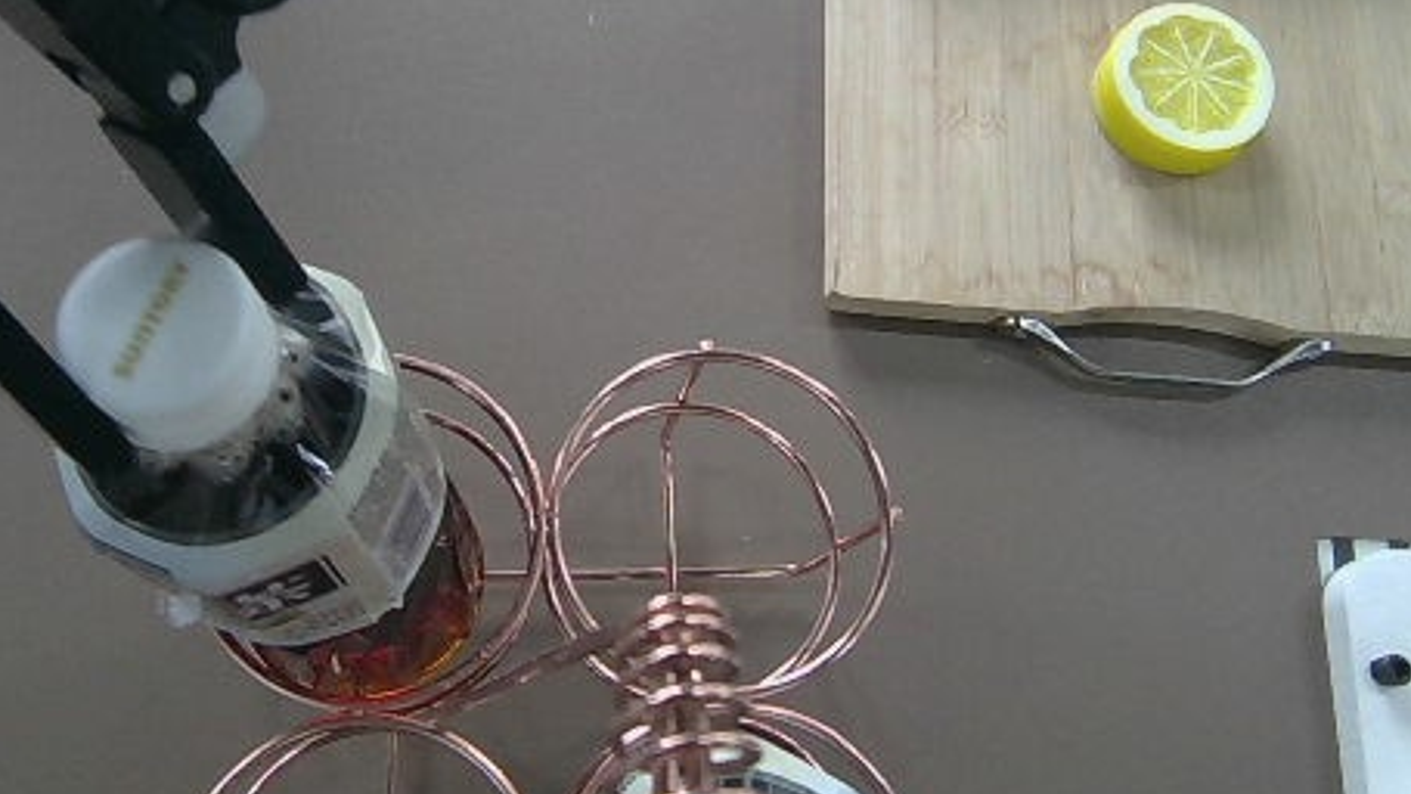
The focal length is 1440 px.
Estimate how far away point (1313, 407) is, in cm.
50.3
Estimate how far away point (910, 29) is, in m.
0.54
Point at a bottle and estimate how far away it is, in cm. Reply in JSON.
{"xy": [299, 525], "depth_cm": 26.0}
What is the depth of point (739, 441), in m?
0.49
